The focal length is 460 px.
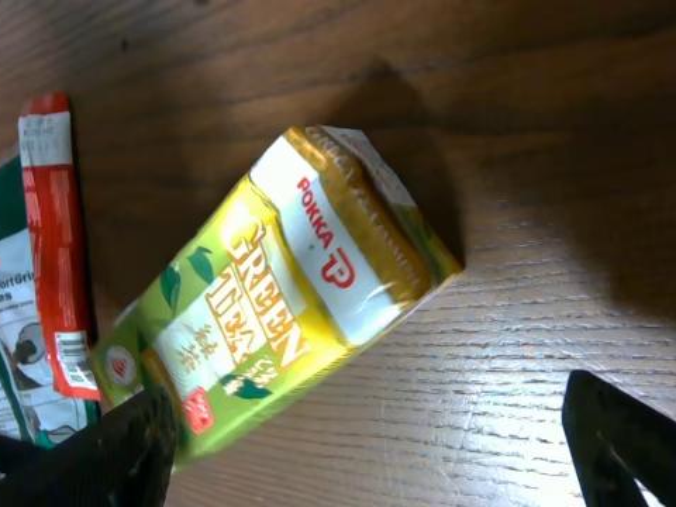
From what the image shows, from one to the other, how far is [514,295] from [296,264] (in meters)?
0.061

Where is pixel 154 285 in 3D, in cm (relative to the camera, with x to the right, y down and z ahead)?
(-6.1, 1.0, 15.4)

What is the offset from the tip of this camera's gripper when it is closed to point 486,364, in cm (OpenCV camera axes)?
(4.0, -0.2, 3.9)

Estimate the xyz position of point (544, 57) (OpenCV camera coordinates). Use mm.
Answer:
(52, -50, 113)

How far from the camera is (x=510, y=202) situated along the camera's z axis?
0.403ft

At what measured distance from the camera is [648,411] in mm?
71

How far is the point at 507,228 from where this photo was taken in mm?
124

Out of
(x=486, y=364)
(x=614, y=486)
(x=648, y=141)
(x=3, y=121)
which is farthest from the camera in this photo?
(x=3, y=121)

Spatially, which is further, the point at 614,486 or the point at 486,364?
the point at 486,364

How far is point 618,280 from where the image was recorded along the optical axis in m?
0.112

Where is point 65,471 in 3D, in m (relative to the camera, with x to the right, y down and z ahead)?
(-0.038, 0.031, 0.065)

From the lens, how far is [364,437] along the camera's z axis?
0.161 m

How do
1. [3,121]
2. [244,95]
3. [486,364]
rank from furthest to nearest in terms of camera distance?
[3,121] > [244,95] > [486,364]

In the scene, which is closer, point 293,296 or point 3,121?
point 293,296

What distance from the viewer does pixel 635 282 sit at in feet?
0.360

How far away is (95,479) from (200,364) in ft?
0.246

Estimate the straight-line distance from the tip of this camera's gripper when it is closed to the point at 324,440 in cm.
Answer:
8.5

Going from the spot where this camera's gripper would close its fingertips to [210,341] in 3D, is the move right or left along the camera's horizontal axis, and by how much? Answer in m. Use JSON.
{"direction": "left", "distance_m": 0.043}

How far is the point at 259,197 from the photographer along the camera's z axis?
0.399ft

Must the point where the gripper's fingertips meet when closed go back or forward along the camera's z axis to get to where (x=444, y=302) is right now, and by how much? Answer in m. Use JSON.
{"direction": "forward", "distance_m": 0.043}

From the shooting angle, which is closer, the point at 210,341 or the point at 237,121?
the point at 210,341

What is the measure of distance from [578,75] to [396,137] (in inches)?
2.00

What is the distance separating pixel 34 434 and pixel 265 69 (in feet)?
0.826

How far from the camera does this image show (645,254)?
0.353 ft

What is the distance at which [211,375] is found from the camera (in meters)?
0.143

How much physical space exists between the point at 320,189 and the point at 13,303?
0.233m

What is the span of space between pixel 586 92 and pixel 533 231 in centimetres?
3.7
